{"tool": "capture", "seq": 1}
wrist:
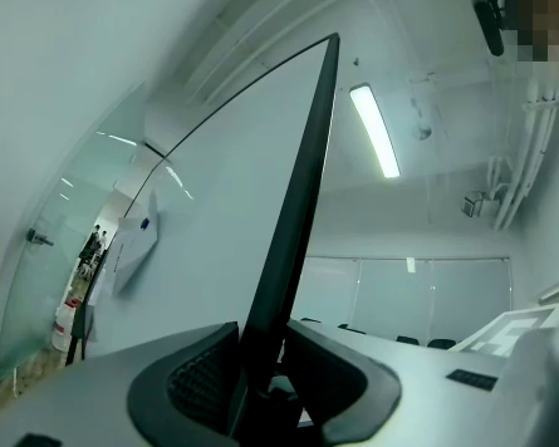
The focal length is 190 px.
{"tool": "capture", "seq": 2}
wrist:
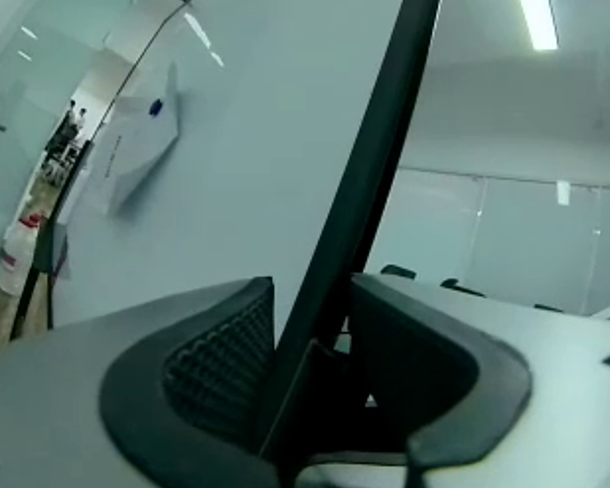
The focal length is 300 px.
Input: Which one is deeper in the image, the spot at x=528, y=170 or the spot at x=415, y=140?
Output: spot at x=415, y=140
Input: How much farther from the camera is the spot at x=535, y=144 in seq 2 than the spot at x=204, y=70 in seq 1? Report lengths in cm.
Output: 66
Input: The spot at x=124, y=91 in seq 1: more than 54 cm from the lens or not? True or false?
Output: true
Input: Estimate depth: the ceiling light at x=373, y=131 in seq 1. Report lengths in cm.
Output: 159
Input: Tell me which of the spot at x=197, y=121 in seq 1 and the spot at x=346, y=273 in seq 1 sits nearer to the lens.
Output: spot at x=197, y=121 in seq 1
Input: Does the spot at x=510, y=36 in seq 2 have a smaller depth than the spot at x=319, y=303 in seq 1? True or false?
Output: true
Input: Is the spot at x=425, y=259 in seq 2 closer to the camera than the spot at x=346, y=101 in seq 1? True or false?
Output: false
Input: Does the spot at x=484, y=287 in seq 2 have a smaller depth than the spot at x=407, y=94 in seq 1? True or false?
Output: false
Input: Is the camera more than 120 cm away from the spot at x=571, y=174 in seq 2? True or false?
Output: true
